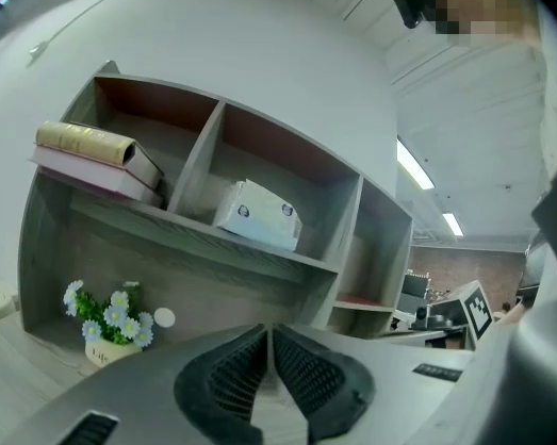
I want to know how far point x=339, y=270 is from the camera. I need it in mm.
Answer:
291 millimetres
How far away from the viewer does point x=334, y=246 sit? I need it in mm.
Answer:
329 millimetres
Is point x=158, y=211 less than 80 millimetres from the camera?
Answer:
No
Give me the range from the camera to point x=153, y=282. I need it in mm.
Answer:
280 millimetres
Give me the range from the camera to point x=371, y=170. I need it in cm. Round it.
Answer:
55 centimetres
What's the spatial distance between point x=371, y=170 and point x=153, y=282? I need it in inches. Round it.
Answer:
29 inches
